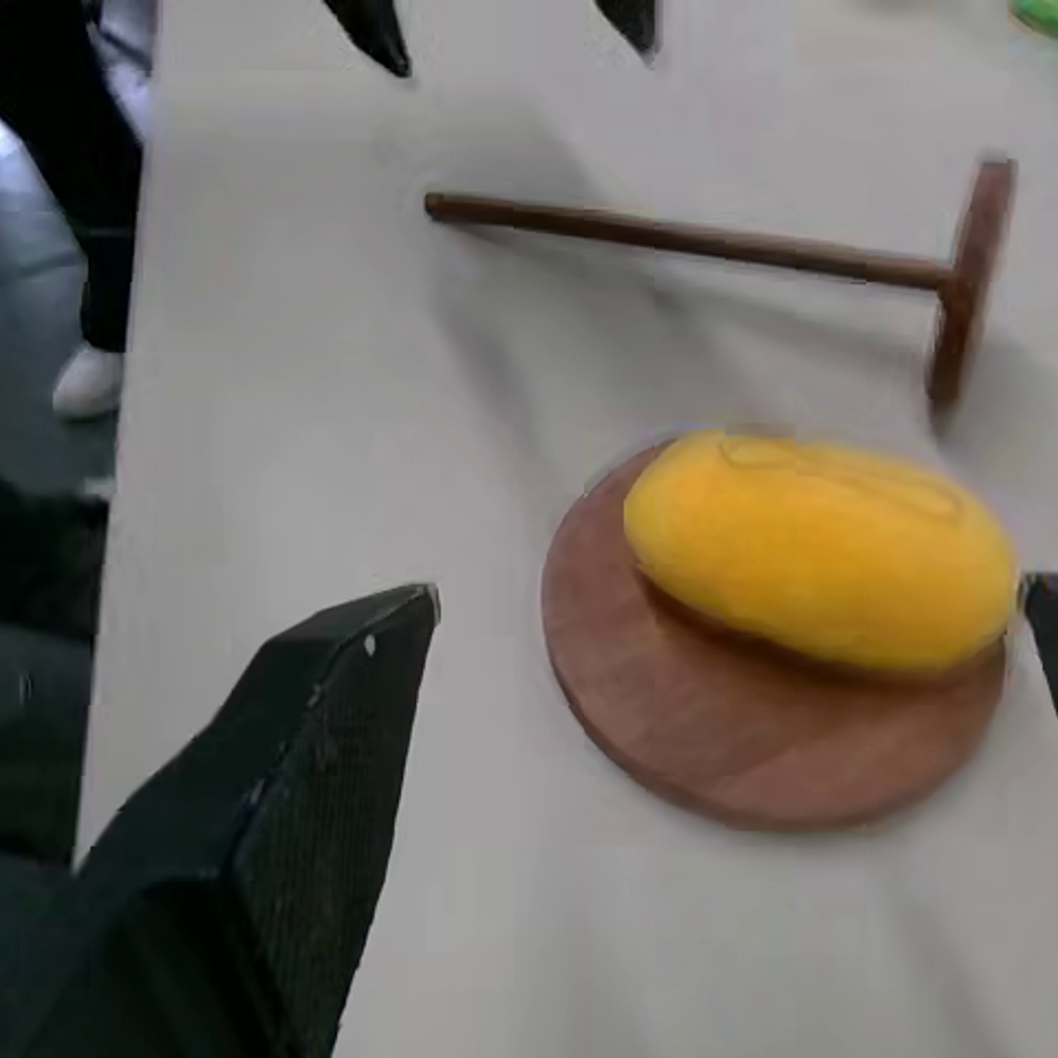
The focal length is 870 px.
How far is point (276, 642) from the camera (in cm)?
7.7
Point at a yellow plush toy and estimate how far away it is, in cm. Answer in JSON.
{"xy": [847, 556], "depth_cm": 22.1}
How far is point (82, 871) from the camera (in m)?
0.056
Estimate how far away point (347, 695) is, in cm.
7.5
